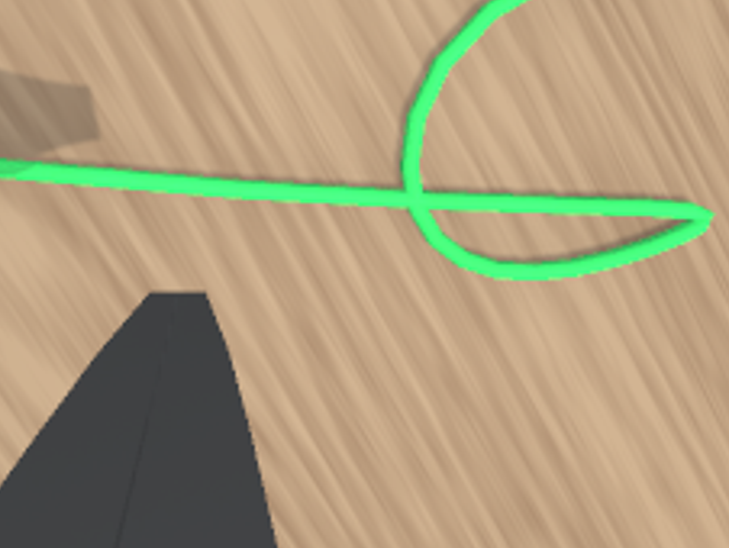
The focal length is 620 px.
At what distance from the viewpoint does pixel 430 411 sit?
24.4 centimetres

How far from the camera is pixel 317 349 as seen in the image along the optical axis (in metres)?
0.226

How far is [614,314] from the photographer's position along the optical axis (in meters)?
0.250

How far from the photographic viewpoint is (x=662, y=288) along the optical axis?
252mm

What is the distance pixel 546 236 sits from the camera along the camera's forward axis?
9.22 inches

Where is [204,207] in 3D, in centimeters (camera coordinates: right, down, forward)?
(-5.4, -2.2, 20.1)

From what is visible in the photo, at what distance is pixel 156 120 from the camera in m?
0.188

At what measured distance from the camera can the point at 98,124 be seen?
0.605ft

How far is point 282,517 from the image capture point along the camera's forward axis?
0.243 metres

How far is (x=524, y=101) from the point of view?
0.711ft
